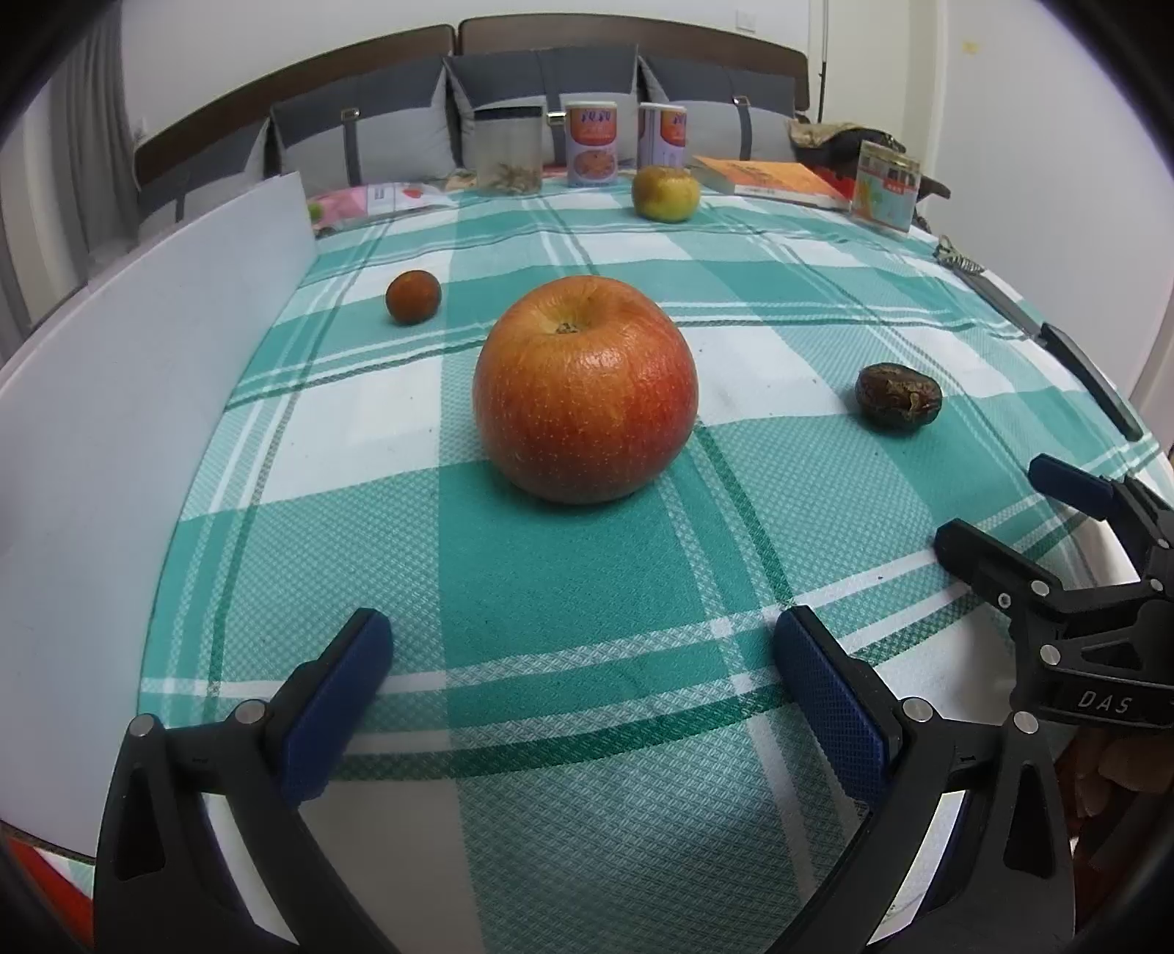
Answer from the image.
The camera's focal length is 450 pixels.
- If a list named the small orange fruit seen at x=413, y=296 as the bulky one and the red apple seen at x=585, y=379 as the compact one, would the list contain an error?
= yes
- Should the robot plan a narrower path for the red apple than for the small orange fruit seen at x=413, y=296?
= no
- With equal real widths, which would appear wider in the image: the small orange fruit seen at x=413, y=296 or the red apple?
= the red apple
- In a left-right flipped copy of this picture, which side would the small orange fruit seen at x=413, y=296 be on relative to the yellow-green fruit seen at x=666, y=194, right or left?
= right
